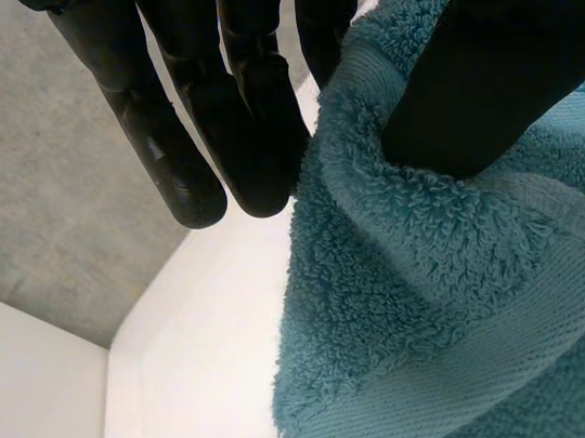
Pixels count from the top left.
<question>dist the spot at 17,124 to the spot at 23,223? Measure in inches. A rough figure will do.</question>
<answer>5 in</answer>
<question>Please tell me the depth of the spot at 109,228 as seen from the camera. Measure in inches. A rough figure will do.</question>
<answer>23 in</answer>
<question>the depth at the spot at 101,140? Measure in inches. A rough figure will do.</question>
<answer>21 in</answer>
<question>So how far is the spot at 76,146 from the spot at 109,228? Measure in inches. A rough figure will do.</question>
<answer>4 in</answer>
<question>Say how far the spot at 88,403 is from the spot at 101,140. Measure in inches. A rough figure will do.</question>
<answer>12 in</answer>
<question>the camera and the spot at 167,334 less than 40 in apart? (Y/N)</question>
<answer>Y</answer>
